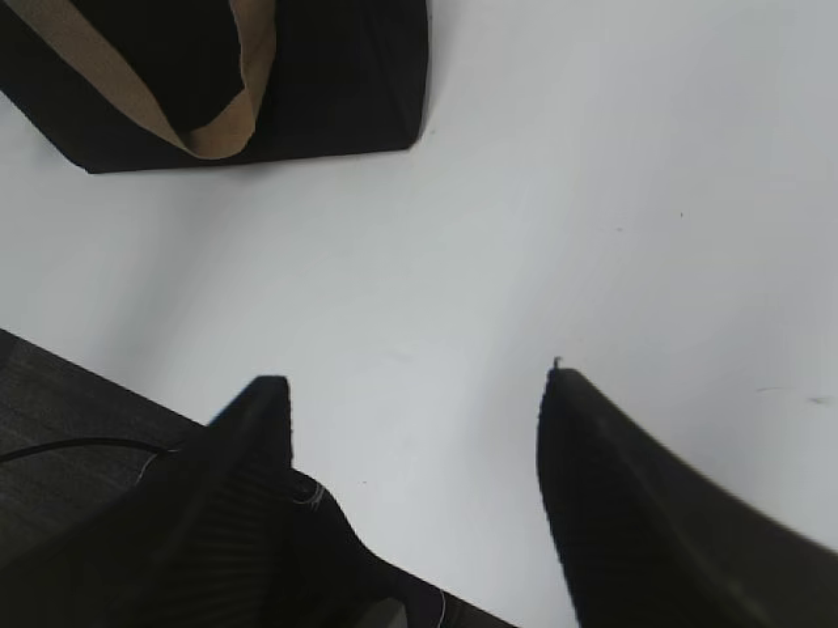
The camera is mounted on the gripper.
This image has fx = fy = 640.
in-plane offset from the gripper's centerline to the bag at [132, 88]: left: 6.3 inches, up: 1.0 inches
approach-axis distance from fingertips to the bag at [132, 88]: 11.7 inches
